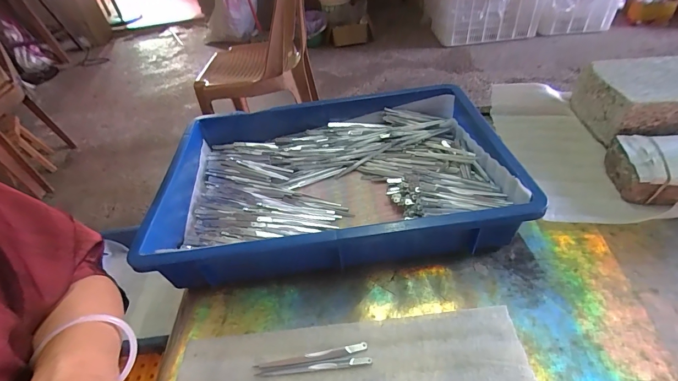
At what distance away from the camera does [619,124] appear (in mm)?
463

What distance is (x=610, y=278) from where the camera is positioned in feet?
1.141

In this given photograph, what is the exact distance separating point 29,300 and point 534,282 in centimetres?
44.5

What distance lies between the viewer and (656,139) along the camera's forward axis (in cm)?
43.5

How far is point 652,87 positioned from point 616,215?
0.211 metres

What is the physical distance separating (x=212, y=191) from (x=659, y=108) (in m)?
0.617

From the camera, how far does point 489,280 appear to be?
1.186ft

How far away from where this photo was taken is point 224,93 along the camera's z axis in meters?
1.130

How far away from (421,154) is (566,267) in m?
0.219

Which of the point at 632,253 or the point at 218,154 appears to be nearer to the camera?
the point at 632,253

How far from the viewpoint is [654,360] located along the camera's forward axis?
0.951 ft

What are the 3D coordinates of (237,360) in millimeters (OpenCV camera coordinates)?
(-99, 166, 328)

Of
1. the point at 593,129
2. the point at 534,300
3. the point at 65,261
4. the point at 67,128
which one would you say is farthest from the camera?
the point at 67,128

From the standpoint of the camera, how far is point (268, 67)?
1116 mm

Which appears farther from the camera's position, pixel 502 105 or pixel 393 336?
pixel 502 105

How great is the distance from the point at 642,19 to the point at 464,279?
2.691m

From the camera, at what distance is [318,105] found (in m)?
0.547

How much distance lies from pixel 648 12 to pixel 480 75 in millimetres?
1233

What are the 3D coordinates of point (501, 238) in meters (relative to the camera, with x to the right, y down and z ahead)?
(0.183, 0.054, 0.378)

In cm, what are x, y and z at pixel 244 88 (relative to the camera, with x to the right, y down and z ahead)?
(-31.0, -33.5, 110.1)

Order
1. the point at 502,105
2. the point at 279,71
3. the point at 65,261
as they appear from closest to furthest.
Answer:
the point at 65,261
the point at 502,105
the point at 279,71

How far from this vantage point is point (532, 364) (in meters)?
0.295

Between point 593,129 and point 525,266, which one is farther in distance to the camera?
point 593,129
